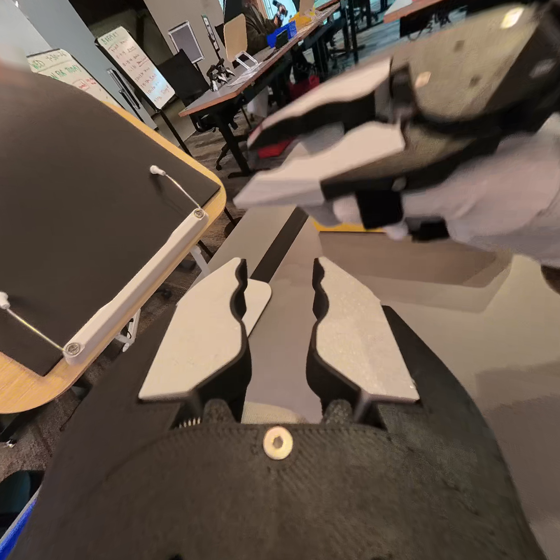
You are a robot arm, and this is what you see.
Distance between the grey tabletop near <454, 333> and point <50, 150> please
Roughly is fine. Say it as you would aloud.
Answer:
Fifty-two centimetres
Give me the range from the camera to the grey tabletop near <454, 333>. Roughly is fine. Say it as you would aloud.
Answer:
Twenty-seven centimetres
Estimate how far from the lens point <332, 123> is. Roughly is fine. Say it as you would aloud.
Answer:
Sixteen centimetres
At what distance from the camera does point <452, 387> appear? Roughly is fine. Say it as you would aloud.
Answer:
Six centimetres
